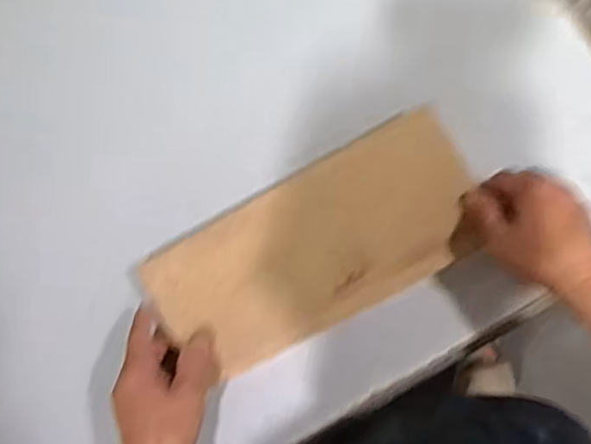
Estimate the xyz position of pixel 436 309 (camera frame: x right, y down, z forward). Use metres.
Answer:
(0.125, 0.078, 0.576)

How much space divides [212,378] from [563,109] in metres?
0.38

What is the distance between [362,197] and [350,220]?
0.02m

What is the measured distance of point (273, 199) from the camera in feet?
1.91

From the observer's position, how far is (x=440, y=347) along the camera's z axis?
58.3cm

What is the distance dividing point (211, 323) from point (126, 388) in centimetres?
10.2

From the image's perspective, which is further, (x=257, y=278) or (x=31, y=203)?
(x=31, y=203)

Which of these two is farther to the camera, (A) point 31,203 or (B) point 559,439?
(A) point 31,203

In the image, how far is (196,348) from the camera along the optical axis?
1.806ft

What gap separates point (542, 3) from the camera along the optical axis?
1.930ft

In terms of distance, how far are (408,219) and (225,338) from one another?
194mm

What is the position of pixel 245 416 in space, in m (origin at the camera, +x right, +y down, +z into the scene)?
(-0.046, 0.179, 0.592)

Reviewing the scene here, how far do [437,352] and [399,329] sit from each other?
0.04 m

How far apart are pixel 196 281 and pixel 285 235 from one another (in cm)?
9.1

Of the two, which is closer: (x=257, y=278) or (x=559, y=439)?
(x=559, y=439)

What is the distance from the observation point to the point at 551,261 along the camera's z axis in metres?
0.46

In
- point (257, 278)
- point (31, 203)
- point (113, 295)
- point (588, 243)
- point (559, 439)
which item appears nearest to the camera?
point (588, 243)

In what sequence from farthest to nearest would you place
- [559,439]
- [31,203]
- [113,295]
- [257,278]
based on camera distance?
1. [113,295]
2. [31,203]
3. [257,278]
4. [559,439]

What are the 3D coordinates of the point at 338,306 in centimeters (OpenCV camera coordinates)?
(3.8, 7.5, 57.5)

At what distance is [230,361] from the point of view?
0.59 metres

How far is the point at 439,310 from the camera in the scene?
0.58m

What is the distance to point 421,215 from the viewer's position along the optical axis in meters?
0.56

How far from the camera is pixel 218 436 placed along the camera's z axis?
603mm
